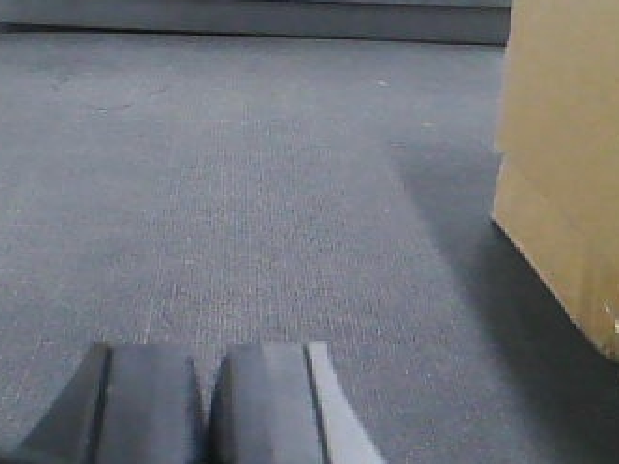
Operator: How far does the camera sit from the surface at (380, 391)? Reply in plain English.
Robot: 41.5 centimetres from the camera.
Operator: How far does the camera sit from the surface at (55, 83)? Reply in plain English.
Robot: 82.3 centimetres from the camera.
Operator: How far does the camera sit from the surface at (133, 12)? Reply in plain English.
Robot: 98.5 centimetres from the camera.
